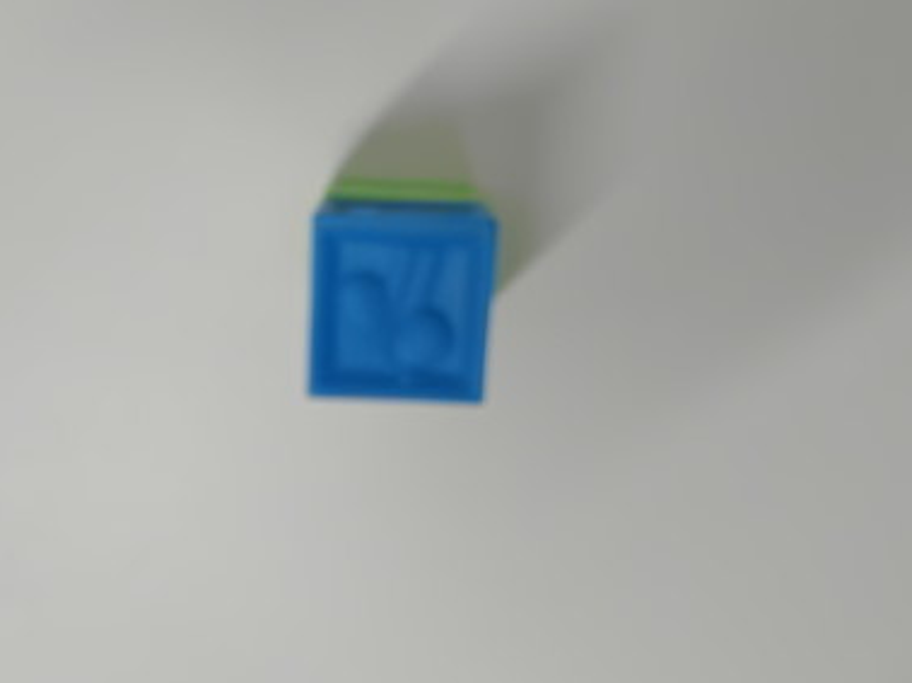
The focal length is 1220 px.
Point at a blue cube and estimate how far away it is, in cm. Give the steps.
Location: (401, 269)
Endpoints: (313, 296), (489, 303)
Size in the image = √((489 - 313)² + (303 - 296)²) = 176 px
Physical size ≈ 5.2 cm
Depth = focal length · physical size / size in the image = 1220 · 5.2 / 176 = 36.0 cm
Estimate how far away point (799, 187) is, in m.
0.446
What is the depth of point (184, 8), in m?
0.430
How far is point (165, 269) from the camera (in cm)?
45.8
